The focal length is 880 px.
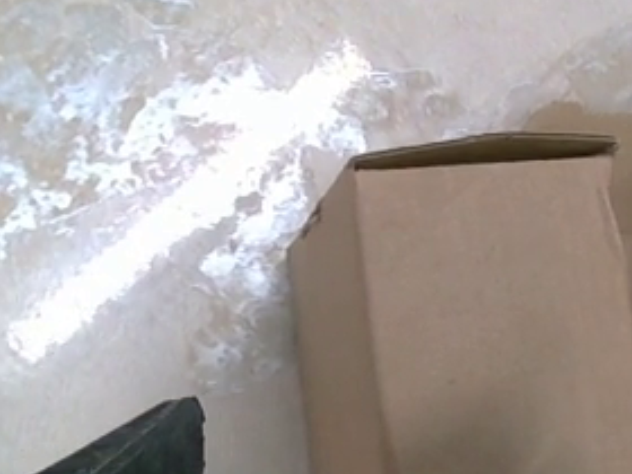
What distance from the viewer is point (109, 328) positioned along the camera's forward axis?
0.843 ft

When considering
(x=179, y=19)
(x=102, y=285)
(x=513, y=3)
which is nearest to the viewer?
(x=102, y=285)

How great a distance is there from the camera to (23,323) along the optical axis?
25.3 cm

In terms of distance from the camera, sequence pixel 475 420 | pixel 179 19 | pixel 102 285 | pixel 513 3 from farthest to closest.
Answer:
pixel 513 3
pixel 179 19
pixel 102 285
pixel 475 420

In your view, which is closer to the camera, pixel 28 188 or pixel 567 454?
pixel 567 454

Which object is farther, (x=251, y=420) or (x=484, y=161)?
(x=251, y=420)

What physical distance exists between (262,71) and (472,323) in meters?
0.138

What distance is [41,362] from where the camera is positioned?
25.2cm

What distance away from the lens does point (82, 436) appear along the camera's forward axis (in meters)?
0.250

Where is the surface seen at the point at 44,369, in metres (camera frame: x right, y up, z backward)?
(-0.072, -0.036, -0.251)

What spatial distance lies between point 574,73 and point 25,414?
0.207 m

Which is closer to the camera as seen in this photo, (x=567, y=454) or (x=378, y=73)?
(x=567, y=454)

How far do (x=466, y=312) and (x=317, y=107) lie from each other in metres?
0.128

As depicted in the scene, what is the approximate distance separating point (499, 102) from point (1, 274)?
0.163 metres

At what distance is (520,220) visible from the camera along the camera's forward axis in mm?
177

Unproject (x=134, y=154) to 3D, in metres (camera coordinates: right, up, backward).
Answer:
(-0.051, 0.024, -0.268)

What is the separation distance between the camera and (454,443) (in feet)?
0.543

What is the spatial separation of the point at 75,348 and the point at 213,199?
0.187 feet

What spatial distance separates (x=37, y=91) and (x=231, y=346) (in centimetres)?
9.0

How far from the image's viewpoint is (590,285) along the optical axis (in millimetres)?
177

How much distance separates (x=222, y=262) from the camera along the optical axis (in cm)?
26.7

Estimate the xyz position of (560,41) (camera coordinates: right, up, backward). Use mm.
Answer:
(87, 70, -307)

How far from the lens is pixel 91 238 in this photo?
261 mm
